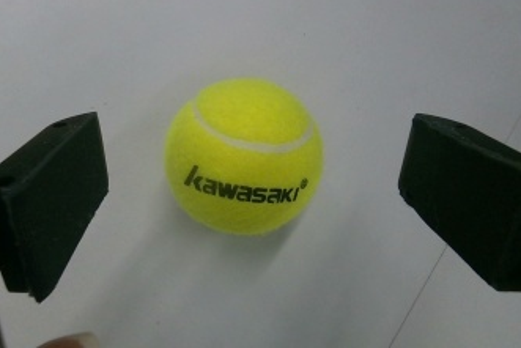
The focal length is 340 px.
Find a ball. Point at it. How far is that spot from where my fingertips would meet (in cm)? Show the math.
Where the fingertips would meet: pixel (246, 144), depth ~ 10.8 cm
Ball: pixel (244, 155), depth ~ 11.8 cm
Forward = object depth - fingertip depth = 11.8 - 10.8 = 1.0 cm
Right of the fingertips ~ 0.0 cm
Down from the fingertips ~ 0.3 cm
Straight-line distance = sqrt(forward**2 + right**2 + down**2) = sqrt(1.0**2 + 0.0**2 + 0.3**2) = 1.0 cm
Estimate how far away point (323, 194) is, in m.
0.183
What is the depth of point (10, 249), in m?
0.065
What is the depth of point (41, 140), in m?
0.079
